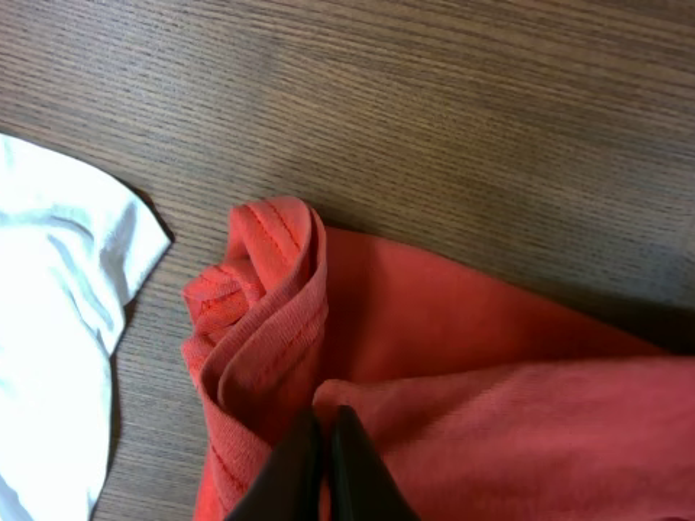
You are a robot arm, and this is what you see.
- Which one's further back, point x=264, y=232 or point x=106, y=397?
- point x=106, y=397
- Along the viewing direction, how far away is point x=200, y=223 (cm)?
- 17.0 centimetres
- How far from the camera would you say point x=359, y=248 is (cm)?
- 16.9 centimetres
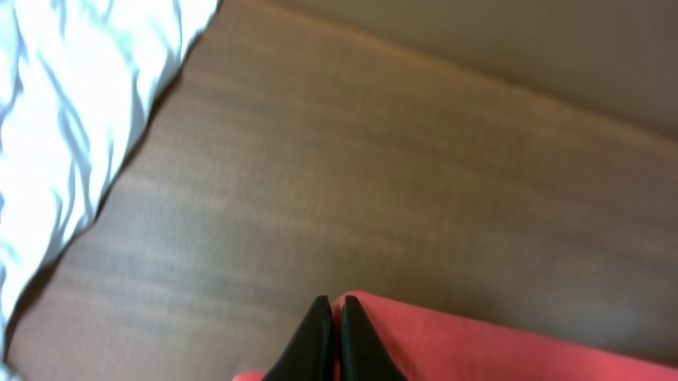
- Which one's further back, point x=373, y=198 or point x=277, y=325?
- point x=373, y=198
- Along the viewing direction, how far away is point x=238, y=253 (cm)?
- 24.2 centimetres
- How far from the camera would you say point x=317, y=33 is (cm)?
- 30.5 centimetres
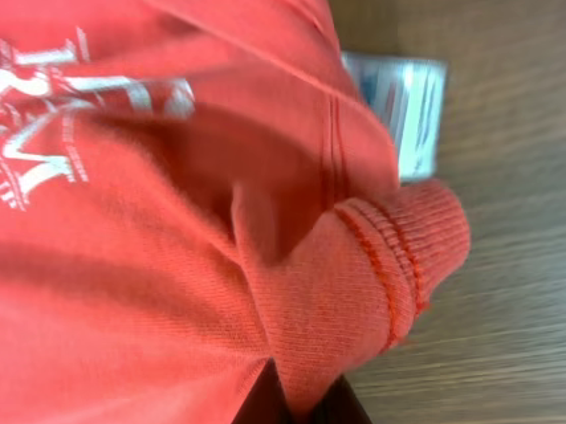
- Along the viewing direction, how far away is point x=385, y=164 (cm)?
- 12.8 centimetres
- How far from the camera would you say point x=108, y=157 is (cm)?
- 14.7 centimetres
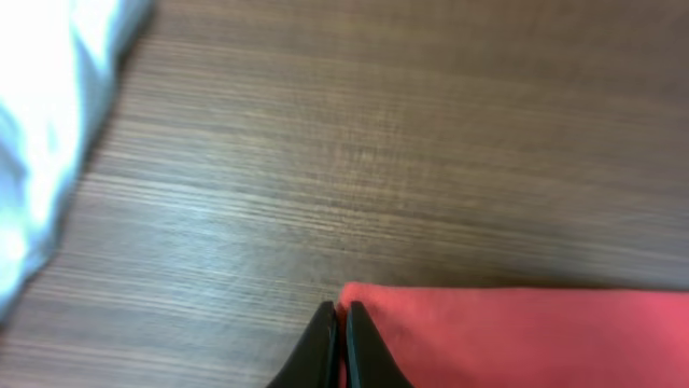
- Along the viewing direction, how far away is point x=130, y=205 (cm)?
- 15.7 centimetres
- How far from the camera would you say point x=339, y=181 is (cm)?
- 15.9 centimetres
